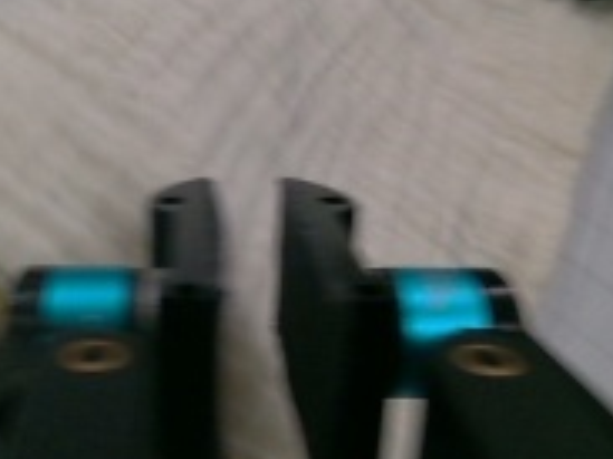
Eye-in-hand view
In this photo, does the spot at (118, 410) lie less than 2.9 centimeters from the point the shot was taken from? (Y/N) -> N.
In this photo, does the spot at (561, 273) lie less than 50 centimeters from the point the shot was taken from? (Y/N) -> Y.
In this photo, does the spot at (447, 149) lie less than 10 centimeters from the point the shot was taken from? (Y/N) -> N.
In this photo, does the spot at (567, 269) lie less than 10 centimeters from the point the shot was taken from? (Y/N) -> N.
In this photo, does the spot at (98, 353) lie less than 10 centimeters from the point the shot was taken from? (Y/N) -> Y.
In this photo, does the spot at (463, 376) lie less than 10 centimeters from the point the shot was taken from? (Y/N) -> Y.
